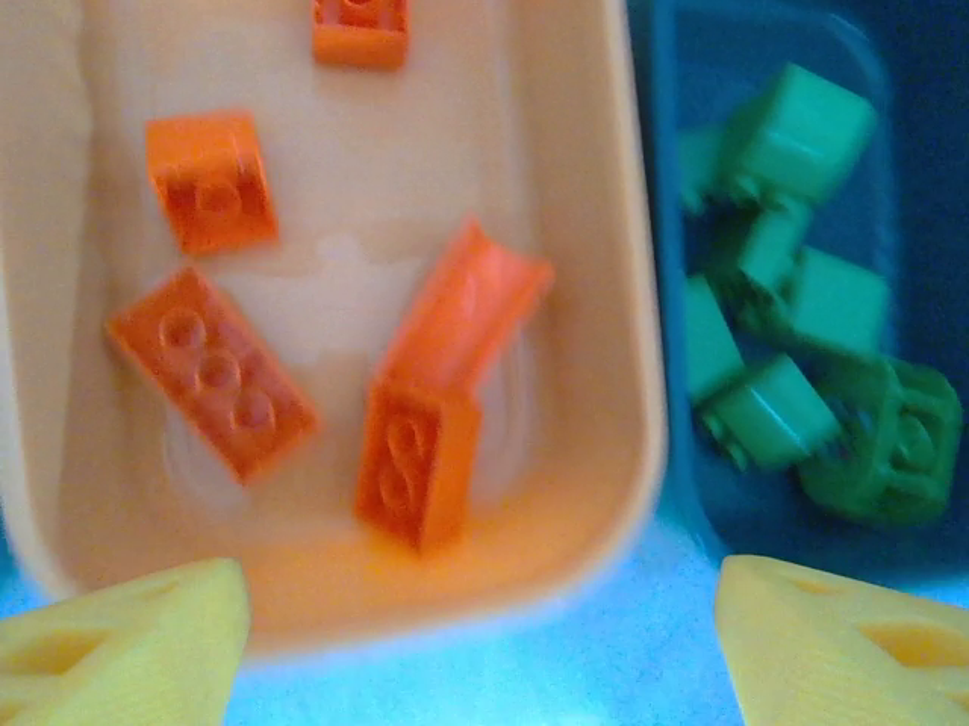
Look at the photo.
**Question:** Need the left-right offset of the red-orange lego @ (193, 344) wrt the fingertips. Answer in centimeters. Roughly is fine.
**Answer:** left: 9 cm

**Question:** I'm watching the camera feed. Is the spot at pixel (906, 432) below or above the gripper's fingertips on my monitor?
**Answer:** above

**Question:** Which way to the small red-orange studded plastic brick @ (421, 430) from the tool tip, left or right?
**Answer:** left

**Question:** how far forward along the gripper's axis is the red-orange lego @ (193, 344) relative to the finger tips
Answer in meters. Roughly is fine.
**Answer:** approximately 0.10 m

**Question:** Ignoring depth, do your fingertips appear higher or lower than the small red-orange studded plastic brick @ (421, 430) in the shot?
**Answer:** lower

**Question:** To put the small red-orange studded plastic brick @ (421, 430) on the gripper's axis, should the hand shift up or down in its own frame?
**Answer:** down

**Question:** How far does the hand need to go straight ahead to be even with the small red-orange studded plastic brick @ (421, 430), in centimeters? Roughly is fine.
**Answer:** approximately 9 cm

